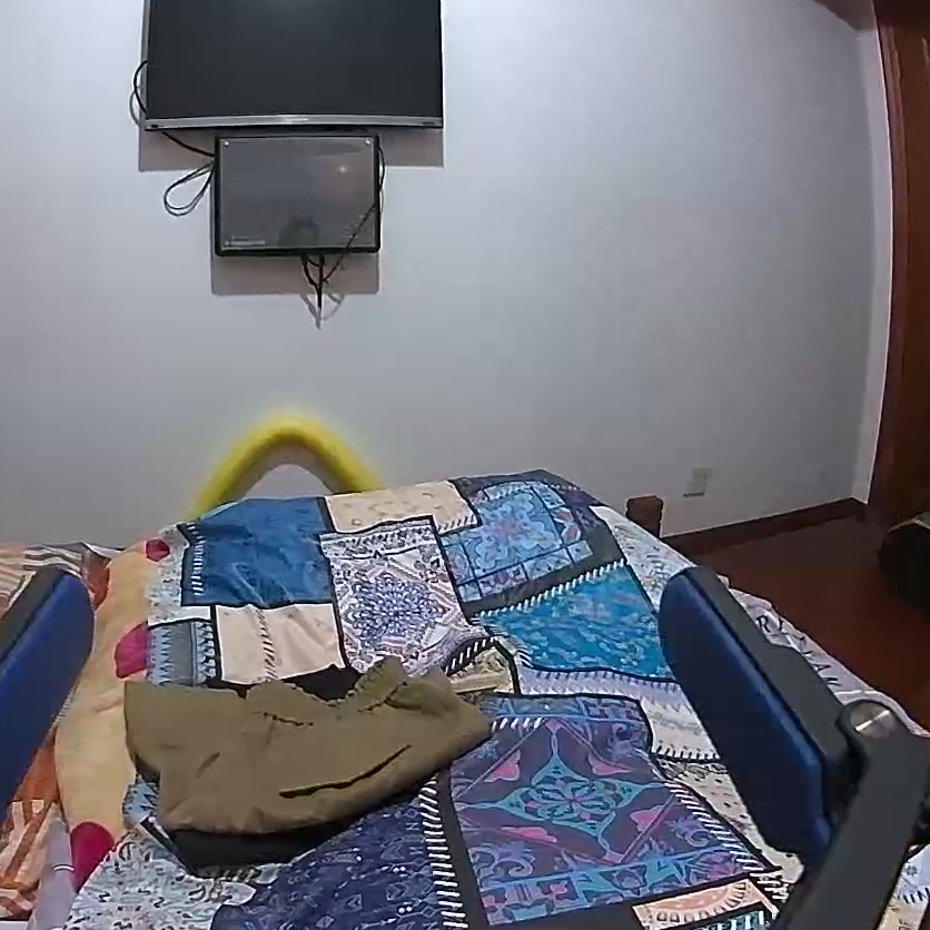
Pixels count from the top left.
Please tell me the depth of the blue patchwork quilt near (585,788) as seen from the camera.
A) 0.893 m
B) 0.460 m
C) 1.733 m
B)
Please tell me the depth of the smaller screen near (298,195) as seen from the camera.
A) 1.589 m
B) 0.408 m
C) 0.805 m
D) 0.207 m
A)
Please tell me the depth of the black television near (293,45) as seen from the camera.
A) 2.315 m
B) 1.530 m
B)
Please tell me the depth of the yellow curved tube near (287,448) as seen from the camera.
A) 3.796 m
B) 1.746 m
B)
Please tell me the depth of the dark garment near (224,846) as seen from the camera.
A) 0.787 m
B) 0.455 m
B)
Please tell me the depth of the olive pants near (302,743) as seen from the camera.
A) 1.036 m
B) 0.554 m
B)
